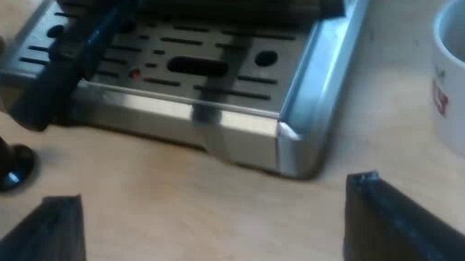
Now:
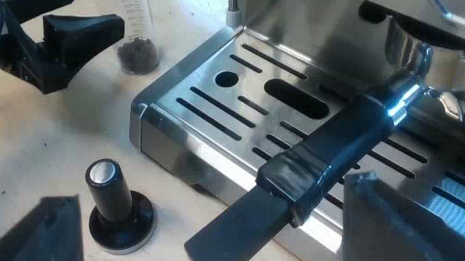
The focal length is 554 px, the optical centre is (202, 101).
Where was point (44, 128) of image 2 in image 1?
out of view
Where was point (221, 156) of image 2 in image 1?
hidden
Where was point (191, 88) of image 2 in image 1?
[29, 47]
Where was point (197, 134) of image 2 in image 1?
hidden
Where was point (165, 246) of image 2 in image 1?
[49, 173]
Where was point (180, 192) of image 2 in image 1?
[52, 132]
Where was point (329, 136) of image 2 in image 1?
[94, 14]
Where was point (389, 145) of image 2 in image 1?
[183, 30]
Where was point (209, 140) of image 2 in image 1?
hidden
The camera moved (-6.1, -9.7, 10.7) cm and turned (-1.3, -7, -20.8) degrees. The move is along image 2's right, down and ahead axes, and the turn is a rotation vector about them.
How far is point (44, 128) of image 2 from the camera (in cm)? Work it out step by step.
Match in image 1: out of view, so can't triangulate
Estimated depth ≈ 51.2 cm
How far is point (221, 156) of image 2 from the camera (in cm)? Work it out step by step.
Match in image 1: hidden, so can't triangulate
Estimated depth ≈ 39.9 cm
